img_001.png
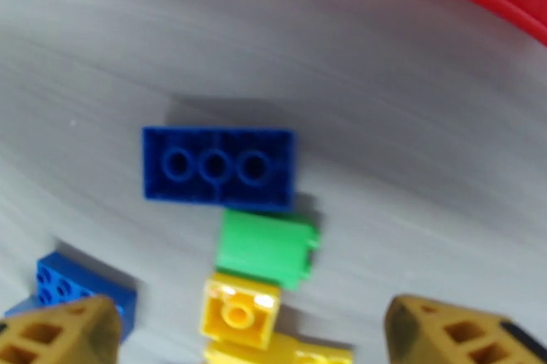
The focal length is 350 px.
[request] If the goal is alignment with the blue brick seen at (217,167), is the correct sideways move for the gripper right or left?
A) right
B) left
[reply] B
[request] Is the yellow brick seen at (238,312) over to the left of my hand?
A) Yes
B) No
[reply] A
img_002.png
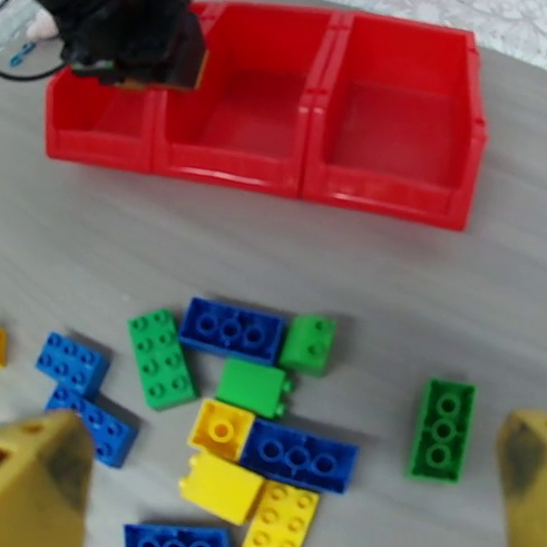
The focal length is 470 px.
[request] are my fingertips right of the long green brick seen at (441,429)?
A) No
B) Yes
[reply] A
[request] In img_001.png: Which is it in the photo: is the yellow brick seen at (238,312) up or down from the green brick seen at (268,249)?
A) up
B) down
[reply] B
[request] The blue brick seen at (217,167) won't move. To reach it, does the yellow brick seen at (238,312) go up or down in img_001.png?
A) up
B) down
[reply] A
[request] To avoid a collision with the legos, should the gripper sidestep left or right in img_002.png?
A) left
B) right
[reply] B
